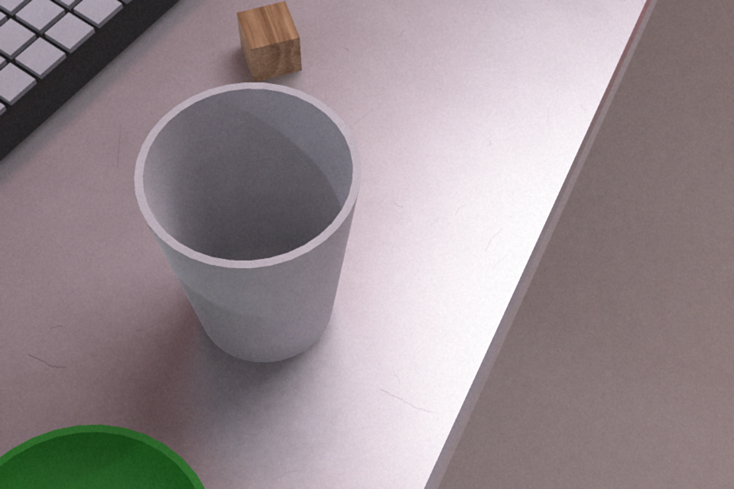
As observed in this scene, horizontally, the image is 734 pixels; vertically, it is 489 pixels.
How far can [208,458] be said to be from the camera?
48.9 centimetres

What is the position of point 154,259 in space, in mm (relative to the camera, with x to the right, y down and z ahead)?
(-90, 6, 537)

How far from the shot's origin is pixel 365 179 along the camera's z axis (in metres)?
0.558

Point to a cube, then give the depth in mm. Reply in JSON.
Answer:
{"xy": [269, 41], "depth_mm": 570}

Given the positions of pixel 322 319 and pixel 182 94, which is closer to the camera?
pixel 322 319

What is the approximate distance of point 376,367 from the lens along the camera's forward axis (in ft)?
1.672

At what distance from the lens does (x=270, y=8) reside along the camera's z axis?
581 mm

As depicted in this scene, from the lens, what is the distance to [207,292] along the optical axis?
0.452 metres

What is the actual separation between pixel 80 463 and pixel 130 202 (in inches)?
5.00

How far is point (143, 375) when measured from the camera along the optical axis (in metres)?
0.508

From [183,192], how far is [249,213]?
0.041 meters

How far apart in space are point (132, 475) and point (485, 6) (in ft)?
0.937

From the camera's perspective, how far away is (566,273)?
5.309ft

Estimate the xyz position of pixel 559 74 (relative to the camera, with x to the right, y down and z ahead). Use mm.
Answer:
(90, -80, 590)

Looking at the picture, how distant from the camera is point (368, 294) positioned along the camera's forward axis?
52.8 centimetres

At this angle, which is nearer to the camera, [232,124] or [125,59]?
[232,124]

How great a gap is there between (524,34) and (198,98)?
7.98 inches

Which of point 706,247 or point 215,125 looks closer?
point 215,125
